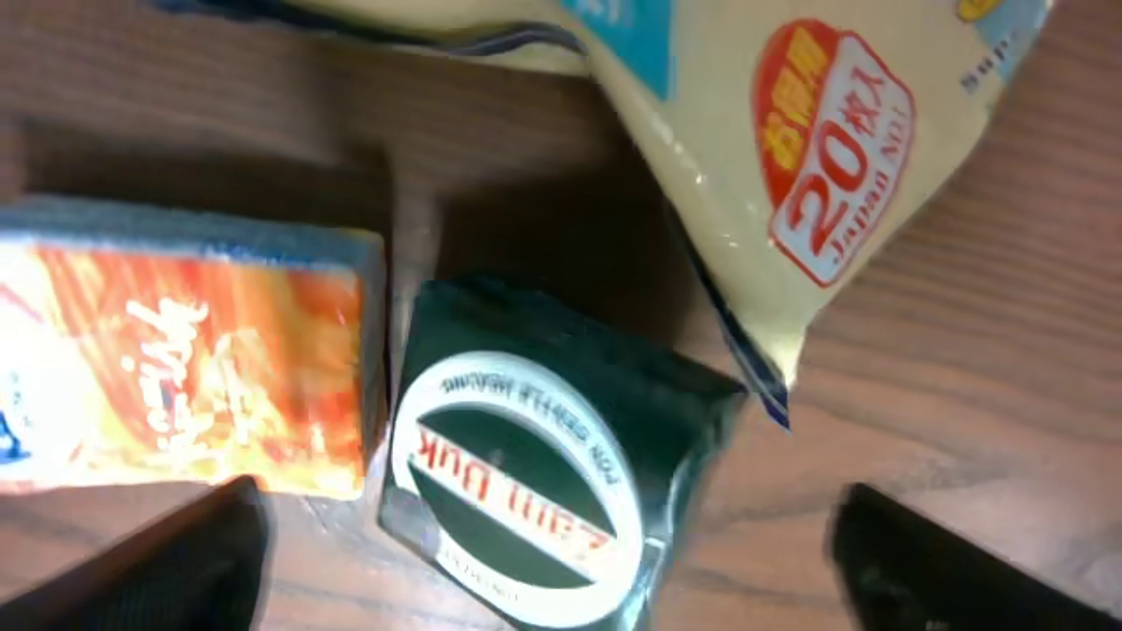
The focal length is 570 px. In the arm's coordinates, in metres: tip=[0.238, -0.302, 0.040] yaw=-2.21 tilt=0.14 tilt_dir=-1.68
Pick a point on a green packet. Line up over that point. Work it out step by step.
Green packet: at (563, 423)
Where the gripper would land: (557, 504)
Error right in the image ≈ 0.001 m
Error up in the image ≈ 0.013 m
Image right, in the arm's axes = (cos(yaw), sin(yaw)) = (cos(-2.21), sin(-2.21)) = (-0.597, -0.803)
Image up, in the arm's axes = (-sin(yaw), cos(yaw)) = (0.803, -0.597)
Move = error right · image right + error up · image up = 0.001 · (-0.597, -0.803) + 0.013 · (0.803, -0.597) = (0.010, -0.009) m
New position = tip + move = (0.238, -0.302) + (0.010, -0.009) = (0.248, -0.311) m
Length of the move = √(0.010² + (-0.009)²) = 0.013 m
Lined up before moving (within 0.02 m)? 0.013 < 0.02, so yes
